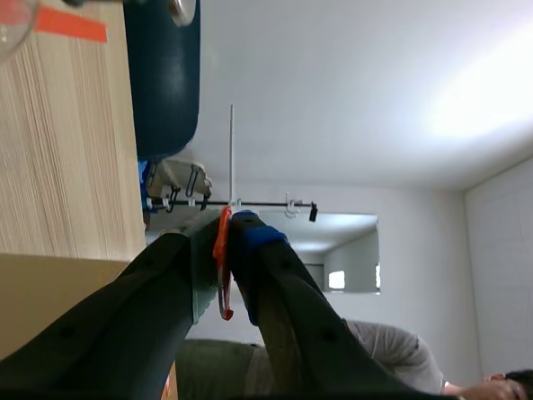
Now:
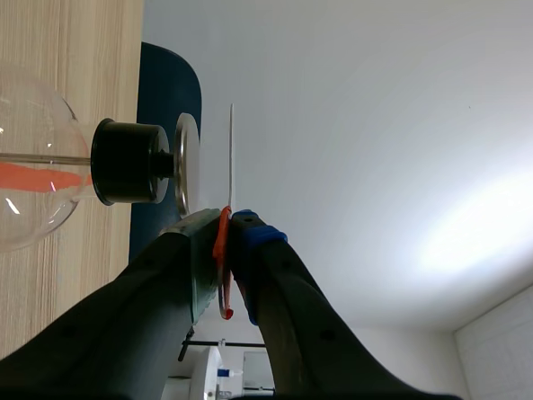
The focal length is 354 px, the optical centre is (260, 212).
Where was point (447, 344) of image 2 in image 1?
[455, 204]
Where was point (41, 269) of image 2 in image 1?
[34, 122]
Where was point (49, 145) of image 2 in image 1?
out of view
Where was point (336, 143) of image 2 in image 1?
out of view
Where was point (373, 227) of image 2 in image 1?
[396, 84]
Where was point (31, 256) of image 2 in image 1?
[17, 107]
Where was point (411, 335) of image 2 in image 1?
[421, 196]
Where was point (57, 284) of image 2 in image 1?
[56, 140]
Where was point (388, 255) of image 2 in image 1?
[409, 115]
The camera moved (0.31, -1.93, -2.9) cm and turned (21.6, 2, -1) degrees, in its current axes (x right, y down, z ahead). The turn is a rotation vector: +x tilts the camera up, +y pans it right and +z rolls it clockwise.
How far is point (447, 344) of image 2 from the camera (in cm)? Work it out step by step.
Match in image 1: (455, 204)
Lens distortion: small
With the camera's turn undone = (455, 204) rotated by (-21.6, -2, 1) degrees = (450, 345)
Shift in x = 450 - 447 = 3 px, too small to triangulate
Estimated depth ≈ 238.9 cm
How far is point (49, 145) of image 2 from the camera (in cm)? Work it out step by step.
Match in image 1: out of view, so can't triangulate
Estimated depth ≈ 14.5 cm
